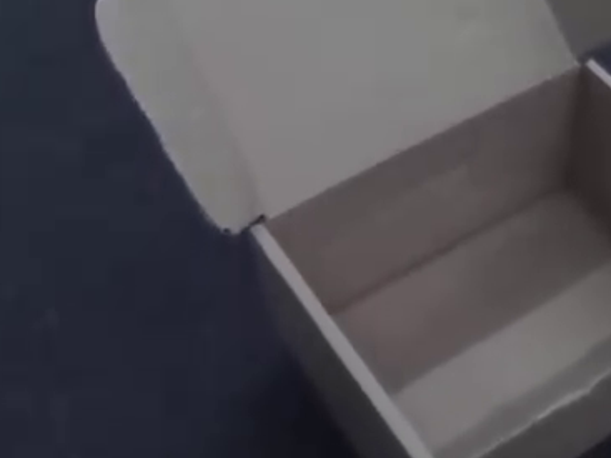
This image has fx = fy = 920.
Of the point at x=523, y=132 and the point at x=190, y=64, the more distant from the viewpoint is the point at x=523, y=132.
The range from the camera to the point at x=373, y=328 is 42.4 centimeters.
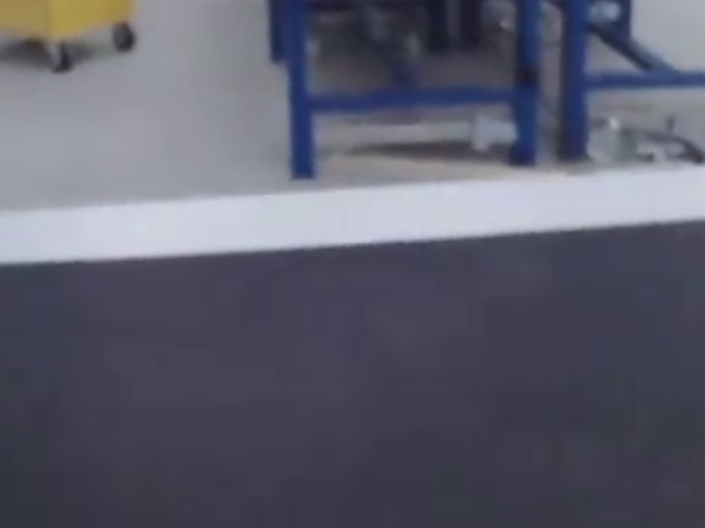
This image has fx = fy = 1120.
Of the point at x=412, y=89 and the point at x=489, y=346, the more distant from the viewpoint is the point at x=412, y=89.
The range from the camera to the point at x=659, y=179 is 113.7 centimeters.
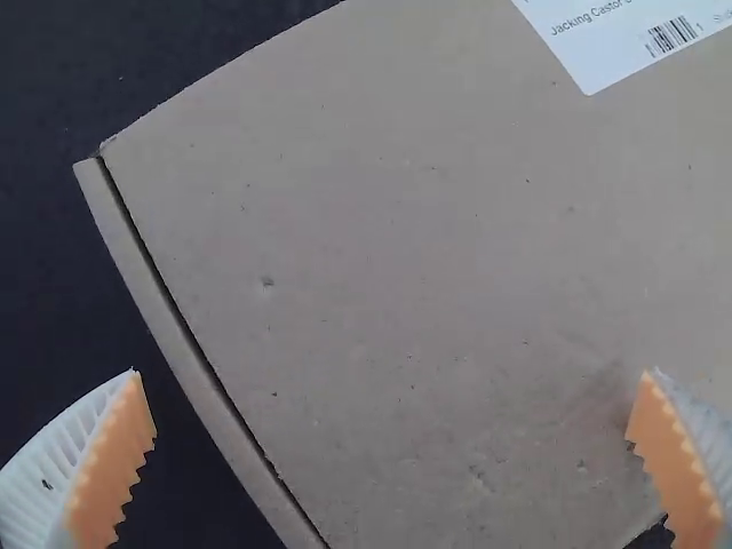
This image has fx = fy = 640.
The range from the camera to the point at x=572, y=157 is 12.8 centimeters.
